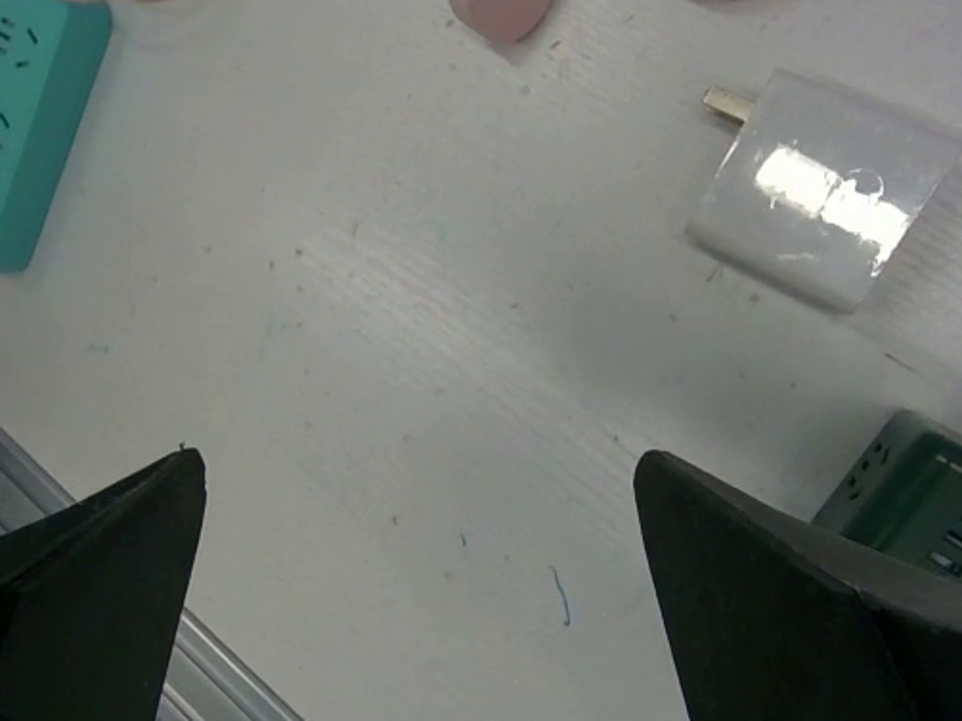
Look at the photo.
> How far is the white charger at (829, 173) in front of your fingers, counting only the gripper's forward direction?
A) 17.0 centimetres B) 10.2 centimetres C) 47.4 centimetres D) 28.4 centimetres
B
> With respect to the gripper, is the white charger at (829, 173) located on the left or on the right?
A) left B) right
B
